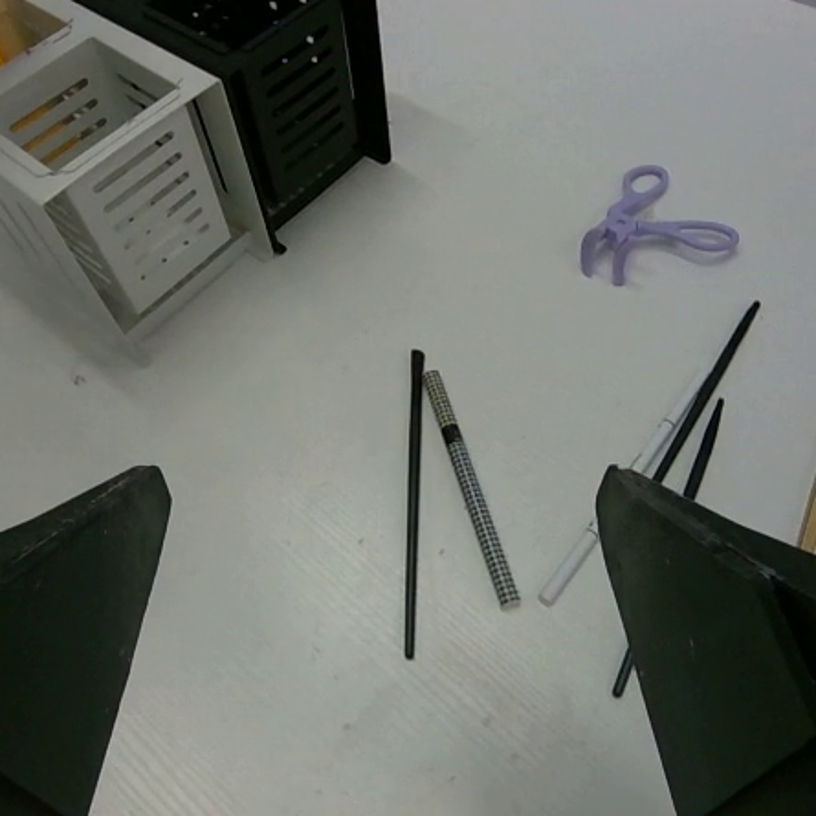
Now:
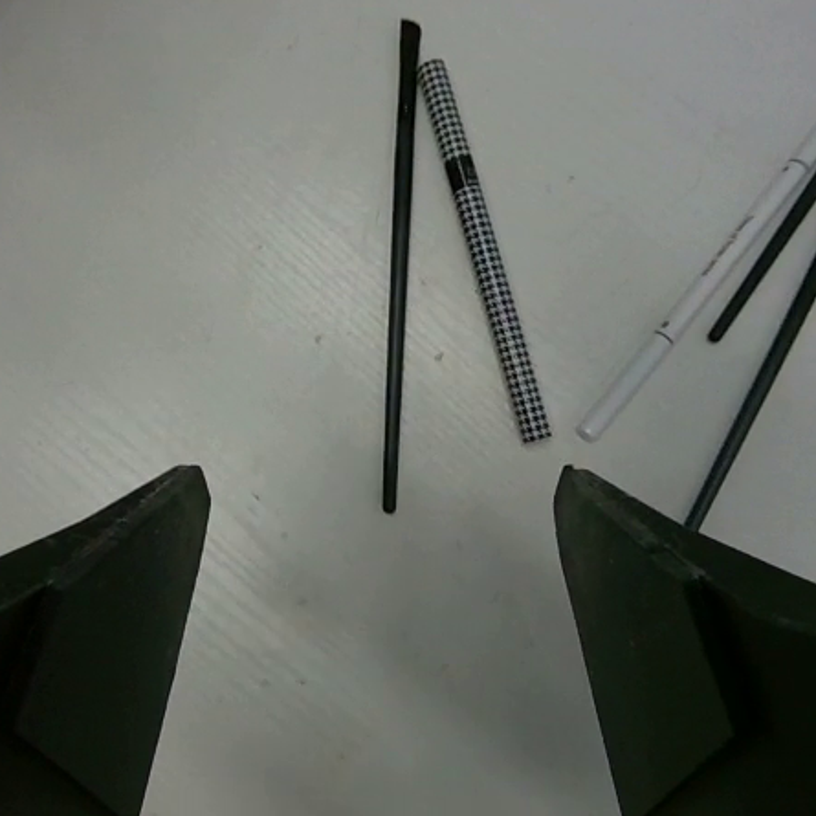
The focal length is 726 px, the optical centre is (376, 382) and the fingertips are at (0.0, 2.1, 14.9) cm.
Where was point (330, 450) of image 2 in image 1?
[368, 616]
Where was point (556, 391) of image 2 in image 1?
[521, 570]
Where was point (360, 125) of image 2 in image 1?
[387, 410]
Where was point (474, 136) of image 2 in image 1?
[459, 414]
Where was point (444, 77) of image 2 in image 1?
[439, 380]
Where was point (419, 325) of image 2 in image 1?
[427, 532]
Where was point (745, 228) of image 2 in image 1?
[638, 461]
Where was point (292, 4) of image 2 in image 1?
[347, 344]
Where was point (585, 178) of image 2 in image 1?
[533, 437]
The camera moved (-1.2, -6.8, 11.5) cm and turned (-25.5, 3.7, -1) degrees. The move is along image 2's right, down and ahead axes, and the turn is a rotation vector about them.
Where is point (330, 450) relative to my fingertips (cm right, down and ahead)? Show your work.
Match in image 1: (368, 616)
Lens distortion: small
Corrected for the turn = (368, 616) rotated by (25.5, -3.7, 1) degrees = (320, 284)
Disparity in y = 284 - 450 = -166 px
Pixels from centre = 284 - 382 = -98 px
Depth = (focal length * move down - pixels from centre * move ahead) / disparity = (726 * (-6.8) - (-98) * 11.5) / (-166) = (-4936.8 - (-1127)) / (-166) = -3809.8 / (-166) = 23.0 cm
Right of the camera = (x - centre x) * depth / focal length = (330 - 376) * 23.0 / 726 = -1.5 cm
Down from the camera = (y - centre y) * depth / focal length = (450 - 382) * 23.0 / 726 = 2.2 cm
Offset = (right, down, depth) - fingertips = (-1.5, 2.2, 23.0) - (0.0, 2.1, 14.9) = (-1.5, 0.1, 8.1) cm
Is that point where the fingertips would close? no
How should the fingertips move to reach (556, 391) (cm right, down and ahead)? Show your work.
Match in image 1: (521, 570)
Lens distortion: small
Corrected for the turn = (521, 570) rotated by (25.5, -3.7, 1) degrees = (470, 243)
Disparity in y = 243 - 391 = -148 px
Pixels from centre = 243 - 382 = -139 px
Depth = (focal length * move down - pixels from centre * move ahead) / disparity = (726 * (-6.8) - (-139) * 11.5) / (-148) = (-4936.8 - (-1598.5)) / (-148) = -3338.3 / (-148) = 22.6 cm
Right of the camera = (x - centre x) * depth / focal length = (556 - 376) * 22.6 / 726 = 5.6 cm
Down from the camera = (y - centre y) * depth / focal length = (391 - 382) * 22.6 / 726 = 0.3 cm
Offset = (right, down, depth) - fingertips = (5.6, 0.3, 22.6) - (0.0, 2.1, 14.9) = (5.6, -1.8, 7.7) cm
Is that point where the fingertips would close? no
